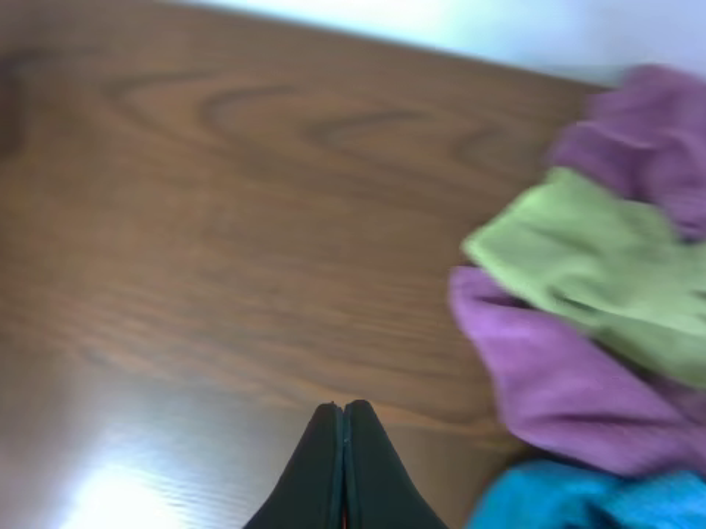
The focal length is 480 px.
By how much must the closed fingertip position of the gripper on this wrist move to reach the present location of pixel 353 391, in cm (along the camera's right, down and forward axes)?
(0.4, 7.6, 31.8)

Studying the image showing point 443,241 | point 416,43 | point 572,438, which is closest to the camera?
point 572,438

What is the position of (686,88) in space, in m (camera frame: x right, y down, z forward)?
(0.294, -0.155, 0.426)

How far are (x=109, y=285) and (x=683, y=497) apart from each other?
47.4cm

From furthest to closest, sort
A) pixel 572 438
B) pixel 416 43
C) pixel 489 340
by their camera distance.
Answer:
pixel 416 43, pixel 489 340, pixel 572 438

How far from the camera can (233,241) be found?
0.428 metres

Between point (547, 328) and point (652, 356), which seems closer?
point (547, 328)

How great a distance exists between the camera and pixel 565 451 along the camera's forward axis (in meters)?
0.379

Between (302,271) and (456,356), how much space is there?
15.5 cm

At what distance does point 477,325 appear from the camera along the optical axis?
16.11 inches

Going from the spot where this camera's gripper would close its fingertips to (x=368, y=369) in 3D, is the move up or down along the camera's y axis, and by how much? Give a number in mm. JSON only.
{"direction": "down", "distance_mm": 57}

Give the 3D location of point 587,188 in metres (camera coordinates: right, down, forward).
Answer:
(0.197, -0.064, 0.406)

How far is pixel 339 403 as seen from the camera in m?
0.411

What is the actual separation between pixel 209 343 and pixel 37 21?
1.182 ft

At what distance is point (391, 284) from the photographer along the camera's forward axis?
1.405 ft

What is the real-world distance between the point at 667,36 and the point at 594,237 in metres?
0.178

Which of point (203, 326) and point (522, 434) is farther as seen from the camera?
point (203, 326)

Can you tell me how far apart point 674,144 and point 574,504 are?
0.993 feet

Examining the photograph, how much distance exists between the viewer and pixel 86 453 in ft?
1.300

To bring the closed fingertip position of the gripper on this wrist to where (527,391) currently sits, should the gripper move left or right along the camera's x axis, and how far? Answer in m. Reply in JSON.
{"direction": "right", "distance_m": 0.144}

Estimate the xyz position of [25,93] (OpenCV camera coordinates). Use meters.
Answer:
(-0.313, -0.164, 0.441)

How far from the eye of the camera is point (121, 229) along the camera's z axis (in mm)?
425

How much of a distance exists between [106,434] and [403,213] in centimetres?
32.3

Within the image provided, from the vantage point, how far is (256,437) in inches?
15.92

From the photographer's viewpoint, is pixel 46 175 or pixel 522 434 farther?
pixel 46 175

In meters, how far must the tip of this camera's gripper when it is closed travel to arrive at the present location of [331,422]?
0.015

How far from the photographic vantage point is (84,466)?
0.395 meters
